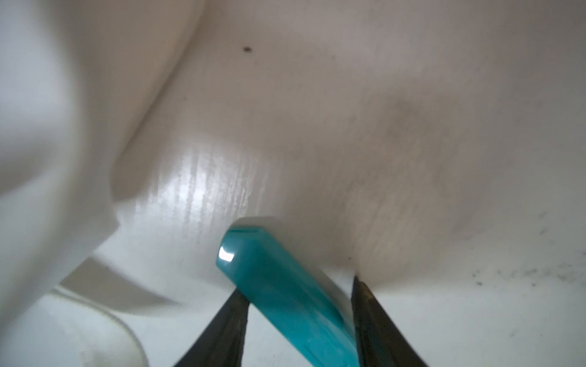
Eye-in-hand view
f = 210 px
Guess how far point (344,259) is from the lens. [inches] Approx. 3.5 inches
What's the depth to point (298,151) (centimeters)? Approx. 7.0 centimeters
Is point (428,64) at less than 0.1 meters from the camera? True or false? True
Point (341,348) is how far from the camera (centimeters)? Approx. 9.1 centimeters
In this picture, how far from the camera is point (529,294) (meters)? Approx. 0.108 meters
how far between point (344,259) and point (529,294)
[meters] Approx. 0.106 meters
